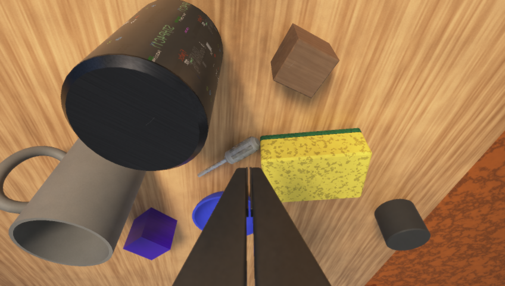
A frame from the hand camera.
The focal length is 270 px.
Prompt: How far do the arm's fingertips sit from the cylinder at (401, 225)?
Response: 27.4 cm.

Prompt: What advance is still needed to bring the fingertips level with the can at (148, 88)?
Response: 1.0 cm.

Prompt: In this picture, how far from the camera is the sponge at (316, 164)?
Response: 25.7 cm.

Prompt: Along the gripper's forward direction, how far do the fingertips have left to the screwdriver?
Response: 10.7 cm.

Prompt: What's the left-right separation from the fingertips to the cube at (150, 234)?
Response: Left: 12.7 cm.

